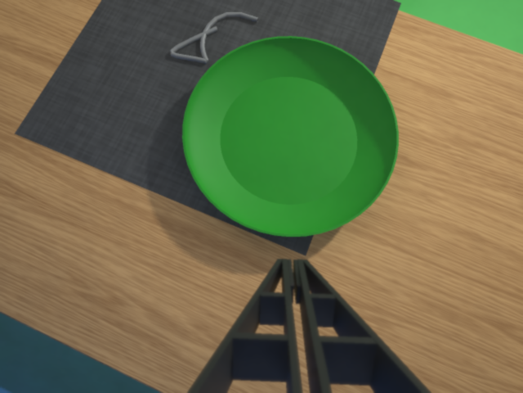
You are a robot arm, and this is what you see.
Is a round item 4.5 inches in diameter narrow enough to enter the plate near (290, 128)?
yes

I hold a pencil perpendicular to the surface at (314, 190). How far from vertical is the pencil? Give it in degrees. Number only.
0

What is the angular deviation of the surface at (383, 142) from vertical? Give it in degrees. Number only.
56

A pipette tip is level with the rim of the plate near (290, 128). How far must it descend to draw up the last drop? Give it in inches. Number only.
1.0

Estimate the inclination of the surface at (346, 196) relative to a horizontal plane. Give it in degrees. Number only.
27

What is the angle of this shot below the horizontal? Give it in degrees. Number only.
76

